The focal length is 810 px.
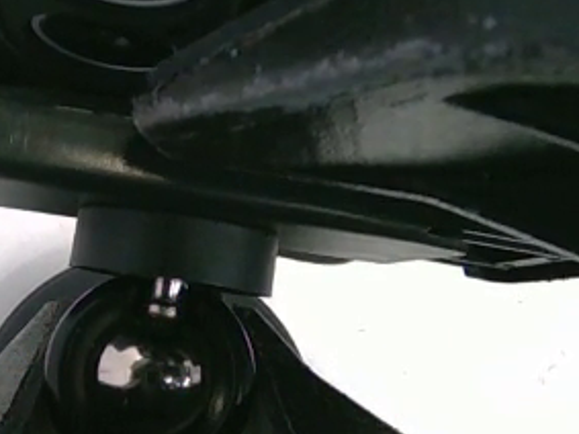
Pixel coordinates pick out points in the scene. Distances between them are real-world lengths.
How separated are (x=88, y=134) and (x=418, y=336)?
220mm

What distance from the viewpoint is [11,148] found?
0.090 metres

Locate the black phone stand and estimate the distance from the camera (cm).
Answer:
[15, 146], 9.0 cm

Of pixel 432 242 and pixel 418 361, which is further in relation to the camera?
pixel 418 361

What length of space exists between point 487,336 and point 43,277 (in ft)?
0.524

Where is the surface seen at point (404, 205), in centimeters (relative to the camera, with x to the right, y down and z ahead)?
(1.4, -0.1, 10.2)

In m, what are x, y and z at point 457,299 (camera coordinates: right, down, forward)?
(0.059, 0.030, 0.302)

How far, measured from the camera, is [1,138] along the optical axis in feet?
0.295

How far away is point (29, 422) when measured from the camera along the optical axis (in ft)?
0.283

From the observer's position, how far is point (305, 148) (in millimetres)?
74

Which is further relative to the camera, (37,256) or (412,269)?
(412,269)

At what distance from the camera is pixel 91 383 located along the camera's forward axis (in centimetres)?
9.9

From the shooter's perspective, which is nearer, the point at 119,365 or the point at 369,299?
the point at 119,365

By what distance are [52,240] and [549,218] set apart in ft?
0.727

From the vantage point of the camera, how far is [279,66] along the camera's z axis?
6.2 centimetres

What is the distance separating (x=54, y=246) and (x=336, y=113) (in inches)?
8.86

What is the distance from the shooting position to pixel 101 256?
0.347 feet

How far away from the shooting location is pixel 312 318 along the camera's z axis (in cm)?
28.8
